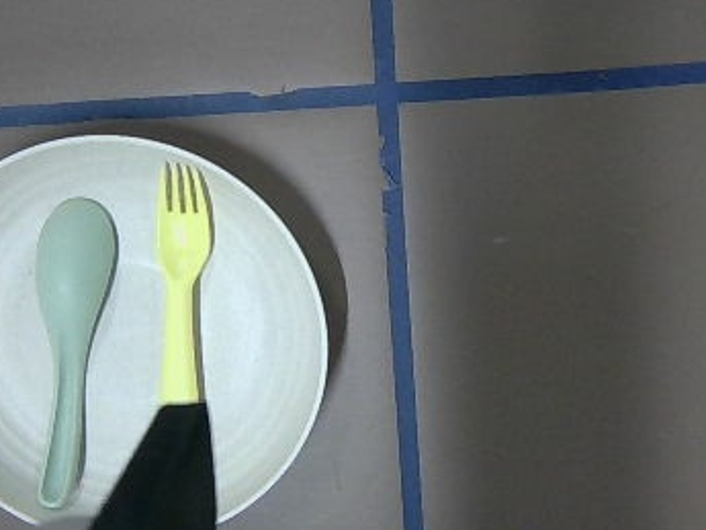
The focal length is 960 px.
Q1. Is the surface at (639, 78) in excess of 30 centimetres from the lens? (Y/N)
A1. Y

Q2. Check: the surface at (469, 365) nearer than 30 centimetres to camera? (Y/N)
A2. N

Q3. Please tell me the depth of the surface at (473, 7) as seen from the camera. [centimeters] Leave out the unit.
A3. 43.0

